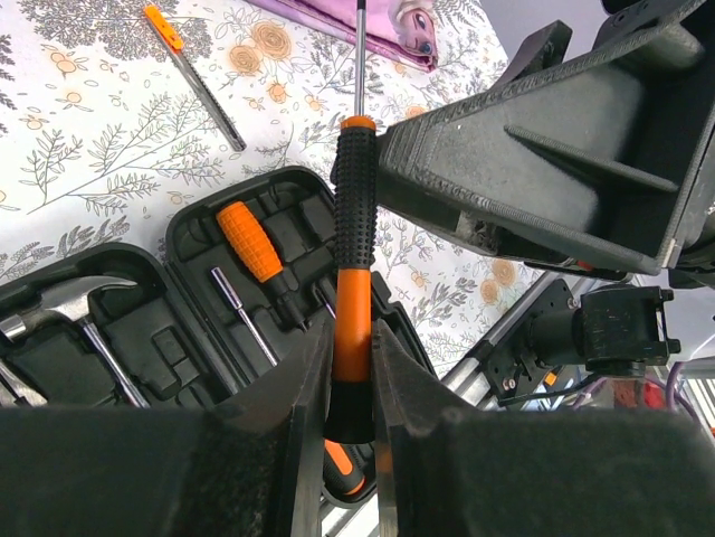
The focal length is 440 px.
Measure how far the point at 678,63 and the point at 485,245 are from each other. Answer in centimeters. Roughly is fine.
8 centimetres
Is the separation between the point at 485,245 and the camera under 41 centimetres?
Yes
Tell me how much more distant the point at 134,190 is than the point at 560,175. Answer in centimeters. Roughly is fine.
19 centimetres
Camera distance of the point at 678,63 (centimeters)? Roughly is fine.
12 centimetres
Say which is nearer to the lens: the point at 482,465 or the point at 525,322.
The point at 482,465
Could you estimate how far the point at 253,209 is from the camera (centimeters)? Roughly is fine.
35 centimetres
